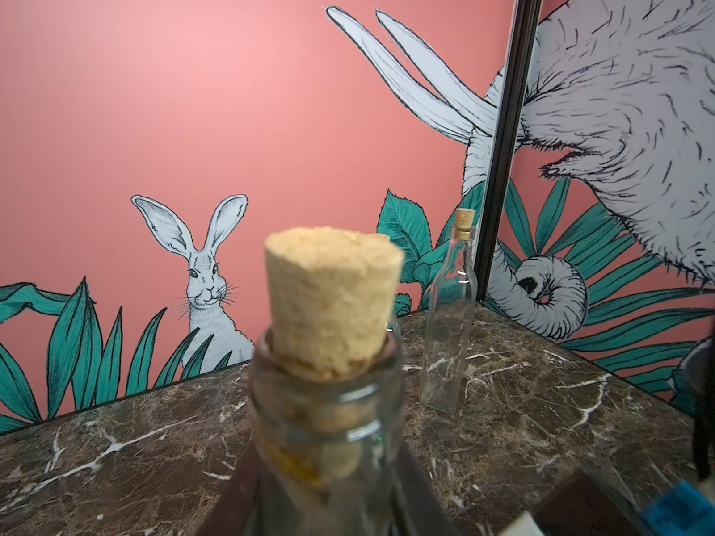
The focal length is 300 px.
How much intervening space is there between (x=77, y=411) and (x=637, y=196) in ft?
3.212

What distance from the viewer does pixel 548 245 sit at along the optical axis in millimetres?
698

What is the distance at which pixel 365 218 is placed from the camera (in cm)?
62.0

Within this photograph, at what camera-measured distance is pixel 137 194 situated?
1.309ft

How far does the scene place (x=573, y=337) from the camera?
69.0cm

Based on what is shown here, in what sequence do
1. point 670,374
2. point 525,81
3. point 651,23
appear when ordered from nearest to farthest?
point 651,23
point 670,374
point 525,81

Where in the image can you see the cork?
(331, 301)

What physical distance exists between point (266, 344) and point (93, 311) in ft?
1.668

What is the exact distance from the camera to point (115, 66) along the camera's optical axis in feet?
1.141

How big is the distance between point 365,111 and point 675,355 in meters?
0.650

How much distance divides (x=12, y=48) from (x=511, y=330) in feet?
2.896

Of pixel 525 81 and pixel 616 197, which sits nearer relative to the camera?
pixel 616 197

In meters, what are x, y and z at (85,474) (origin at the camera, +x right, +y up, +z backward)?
(-0.328, -0.233, -0.333)

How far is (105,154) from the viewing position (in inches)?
14.41

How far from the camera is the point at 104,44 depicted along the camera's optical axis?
33.6 cm

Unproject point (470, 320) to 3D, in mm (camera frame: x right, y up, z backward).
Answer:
(146, -64, -417)

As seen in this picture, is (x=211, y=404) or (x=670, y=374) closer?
(x=211, y=404)

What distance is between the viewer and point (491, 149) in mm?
743
